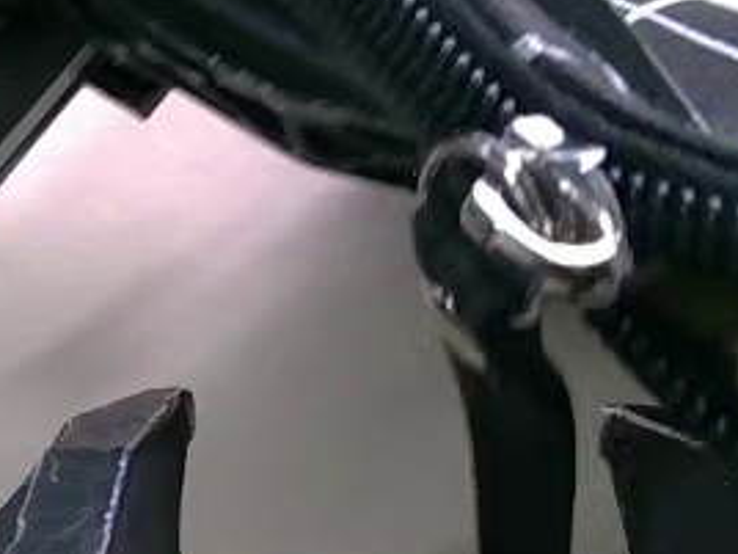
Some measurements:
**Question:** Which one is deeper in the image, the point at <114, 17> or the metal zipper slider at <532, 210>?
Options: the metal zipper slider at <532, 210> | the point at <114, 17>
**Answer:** the point at <114, 17>

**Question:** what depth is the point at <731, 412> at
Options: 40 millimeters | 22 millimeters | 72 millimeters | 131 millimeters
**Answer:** 72 millimeters

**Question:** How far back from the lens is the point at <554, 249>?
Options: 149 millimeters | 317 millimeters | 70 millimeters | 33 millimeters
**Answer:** 70 millimeters

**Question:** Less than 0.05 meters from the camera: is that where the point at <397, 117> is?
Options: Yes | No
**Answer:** No

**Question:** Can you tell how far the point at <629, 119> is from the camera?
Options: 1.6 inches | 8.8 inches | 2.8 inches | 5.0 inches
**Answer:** 2.8 inches

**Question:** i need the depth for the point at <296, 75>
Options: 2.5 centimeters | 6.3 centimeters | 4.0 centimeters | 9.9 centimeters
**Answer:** 9.9 centimeters

